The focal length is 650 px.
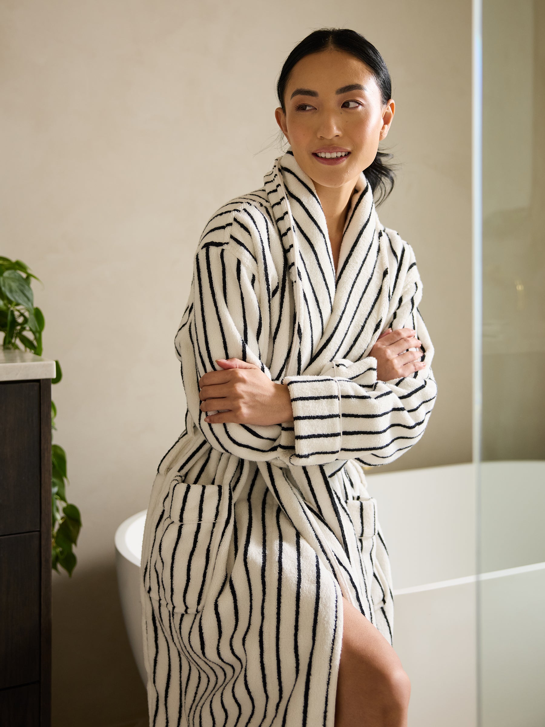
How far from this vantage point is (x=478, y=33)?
0.68 m

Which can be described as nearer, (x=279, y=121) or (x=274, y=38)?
(x=279, y=121)

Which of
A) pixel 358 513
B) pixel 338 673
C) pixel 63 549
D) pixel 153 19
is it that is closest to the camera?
pixel 338 673

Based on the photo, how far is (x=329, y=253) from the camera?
3.90 ft

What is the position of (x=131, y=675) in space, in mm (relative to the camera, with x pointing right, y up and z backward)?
(-456, -1005, -2111)

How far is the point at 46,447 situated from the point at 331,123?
0.80 m

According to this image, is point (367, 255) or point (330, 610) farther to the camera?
point (367, 255)

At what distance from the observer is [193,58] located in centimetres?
207

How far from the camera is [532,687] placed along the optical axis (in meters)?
0.68

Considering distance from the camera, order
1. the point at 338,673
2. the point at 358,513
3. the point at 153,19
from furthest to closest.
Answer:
the point at 153,19 > the point at 358,513 > the point at 338,673

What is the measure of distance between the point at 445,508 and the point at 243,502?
1.53 meters

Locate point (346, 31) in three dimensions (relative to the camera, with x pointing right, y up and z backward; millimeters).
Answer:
(129, 577, -1139)

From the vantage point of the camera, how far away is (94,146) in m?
1.97

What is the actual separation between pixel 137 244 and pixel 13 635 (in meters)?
1.20

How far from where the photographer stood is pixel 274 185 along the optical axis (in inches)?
47.6

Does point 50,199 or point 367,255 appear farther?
point 50,199

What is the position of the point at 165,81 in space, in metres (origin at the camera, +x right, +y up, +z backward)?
(-0.33, 0.88, -2.04)

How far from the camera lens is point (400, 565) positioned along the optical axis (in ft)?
7.63

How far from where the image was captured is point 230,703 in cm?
104

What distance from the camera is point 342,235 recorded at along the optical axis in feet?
4.23

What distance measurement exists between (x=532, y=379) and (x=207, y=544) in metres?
0.59

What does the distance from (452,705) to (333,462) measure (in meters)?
0.76

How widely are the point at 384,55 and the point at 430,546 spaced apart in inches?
71.2
